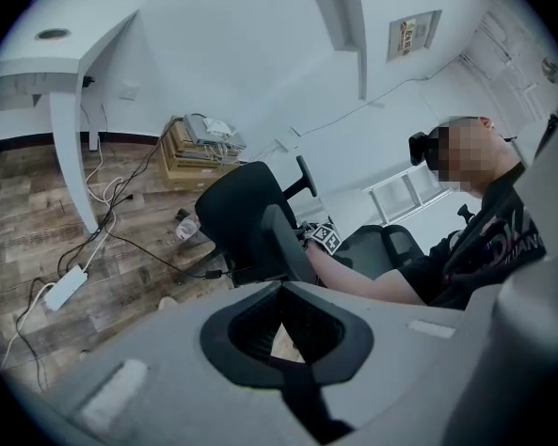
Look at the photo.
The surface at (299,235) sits 607 mm from the camera.
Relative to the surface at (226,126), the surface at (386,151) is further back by 317 mm.
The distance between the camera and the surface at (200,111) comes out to 687 mm.
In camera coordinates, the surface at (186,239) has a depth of 696 mm.
